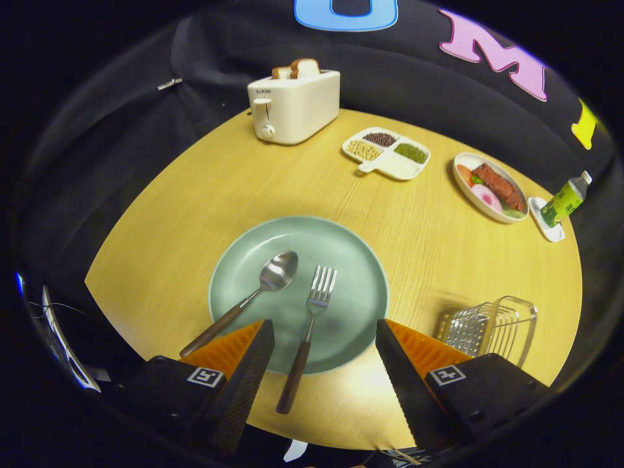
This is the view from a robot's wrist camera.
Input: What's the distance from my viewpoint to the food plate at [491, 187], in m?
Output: 0.300 m.
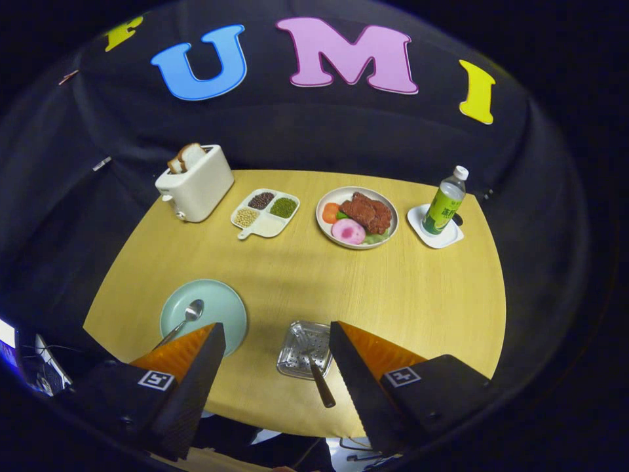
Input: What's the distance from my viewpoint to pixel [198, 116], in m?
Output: 0.528 m.
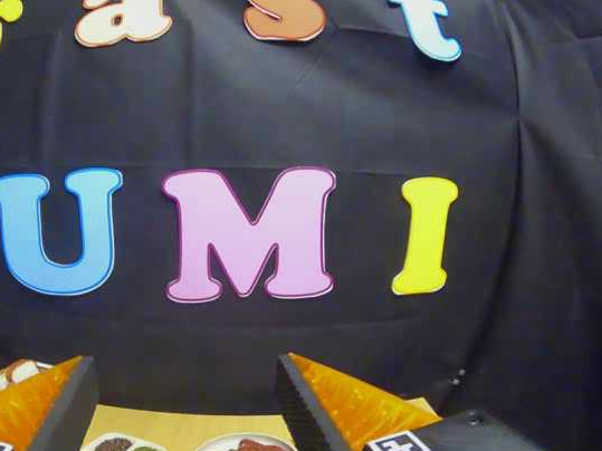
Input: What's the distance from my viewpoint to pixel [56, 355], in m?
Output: 0.689 m.
